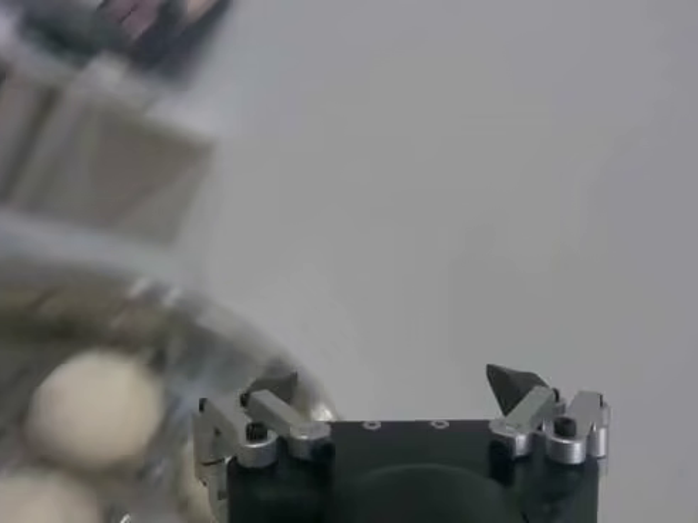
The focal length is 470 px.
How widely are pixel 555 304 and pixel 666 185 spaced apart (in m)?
0.15

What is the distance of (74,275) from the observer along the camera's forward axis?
0.33 metres

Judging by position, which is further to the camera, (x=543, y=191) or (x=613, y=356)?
(x=543, y=191)

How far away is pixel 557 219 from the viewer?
0.49 metres

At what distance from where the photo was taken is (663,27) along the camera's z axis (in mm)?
459

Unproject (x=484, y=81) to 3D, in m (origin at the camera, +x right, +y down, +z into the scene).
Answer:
(0.167, -0.222, 0.572)

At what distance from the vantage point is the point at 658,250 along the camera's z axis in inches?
16.61

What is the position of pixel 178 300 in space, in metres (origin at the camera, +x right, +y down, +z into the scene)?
(-0.132, 0.031, 0.371)

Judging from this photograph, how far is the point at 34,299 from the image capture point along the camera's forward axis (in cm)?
32.3

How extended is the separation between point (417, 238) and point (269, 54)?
0.47 m

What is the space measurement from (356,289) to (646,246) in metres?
0.34

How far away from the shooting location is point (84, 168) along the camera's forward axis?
1020 millimetres

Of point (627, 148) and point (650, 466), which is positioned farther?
point (627, 148)

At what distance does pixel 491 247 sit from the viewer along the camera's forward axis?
0.53 m

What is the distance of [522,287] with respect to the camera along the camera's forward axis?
0.50 m

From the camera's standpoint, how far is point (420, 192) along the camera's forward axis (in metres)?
0.60

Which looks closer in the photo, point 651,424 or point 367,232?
point 651,424

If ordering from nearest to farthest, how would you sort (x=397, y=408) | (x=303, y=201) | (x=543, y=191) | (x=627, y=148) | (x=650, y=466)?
(x=650, y=466) < (x=627, y=148) < (x=543, y=191) < (x=397, y=408) < (x=303, y=201)

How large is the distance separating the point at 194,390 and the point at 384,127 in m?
0.44

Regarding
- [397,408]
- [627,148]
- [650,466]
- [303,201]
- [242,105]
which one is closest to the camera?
[650,466]

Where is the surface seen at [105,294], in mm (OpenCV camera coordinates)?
(-175, 24, 345)

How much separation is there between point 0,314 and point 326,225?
423 mm

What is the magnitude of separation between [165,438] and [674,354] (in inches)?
16.75
